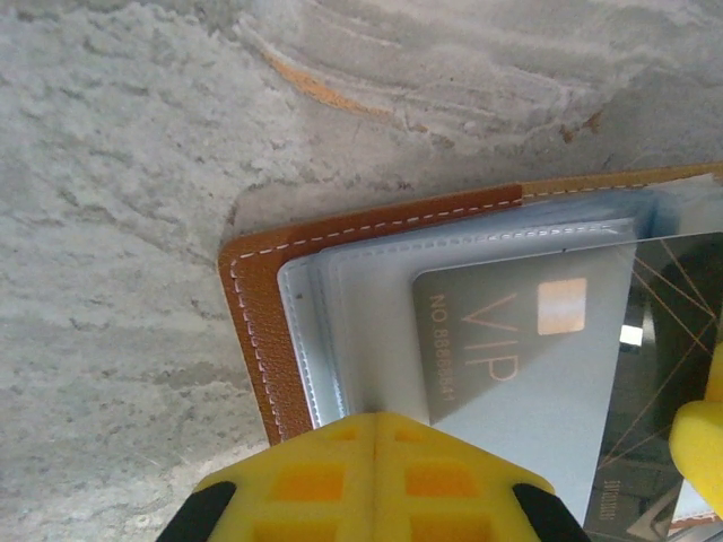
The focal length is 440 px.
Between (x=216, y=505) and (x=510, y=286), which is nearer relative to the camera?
(x=216, y=505)

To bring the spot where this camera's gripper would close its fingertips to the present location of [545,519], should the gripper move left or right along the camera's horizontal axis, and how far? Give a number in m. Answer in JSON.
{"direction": "right", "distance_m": 0.021}

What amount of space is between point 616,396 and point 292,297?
0.070m

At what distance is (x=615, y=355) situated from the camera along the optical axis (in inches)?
3.44

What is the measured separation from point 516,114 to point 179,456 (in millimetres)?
97

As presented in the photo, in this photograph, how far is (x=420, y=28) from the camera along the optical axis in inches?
2.92

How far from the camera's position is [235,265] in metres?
0.077

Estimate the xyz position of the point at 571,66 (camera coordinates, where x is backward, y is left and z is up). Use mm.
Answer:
(-89, -41, 42)

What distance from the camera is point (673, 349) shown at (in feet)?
0.281

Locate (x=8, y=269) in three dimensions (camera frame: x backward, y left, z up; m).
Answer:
(-0.065, 0.053, 0.000)

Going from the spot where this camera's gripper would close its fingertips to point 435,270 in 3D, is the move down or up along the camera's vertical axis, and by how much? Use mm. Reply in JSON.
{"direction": "up", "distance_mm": 35}

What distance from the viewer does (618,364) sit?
8.8 centimetres

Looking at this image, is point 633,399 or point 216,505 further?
point 633,399

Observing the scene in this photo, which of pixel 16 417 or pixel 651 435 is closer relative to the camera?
pixel 16 417

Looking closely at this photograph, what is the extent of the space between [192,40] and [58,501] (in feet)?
0.283

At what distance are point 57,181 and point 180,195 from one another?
16mm

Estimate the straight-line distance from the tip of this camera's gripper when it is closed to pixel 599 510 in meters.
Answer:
0.061

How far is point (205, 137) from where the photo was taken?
68mm

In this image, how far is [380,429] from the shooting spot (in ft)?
0.265

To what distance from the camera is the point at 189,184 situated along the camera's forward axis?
0.229 ft

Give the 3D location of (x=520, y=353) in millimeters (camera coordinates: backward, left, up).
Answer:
(-88, -30, -16)

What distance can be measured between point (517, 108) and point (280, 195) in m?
0.050

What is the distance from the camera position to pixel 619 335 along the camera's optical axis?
0.281ft

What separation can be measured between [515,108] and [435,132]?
0.019 m

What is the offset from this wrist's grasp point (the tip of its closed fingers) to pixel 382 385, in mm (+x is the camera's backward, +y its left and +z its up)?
(6, -2, 13)
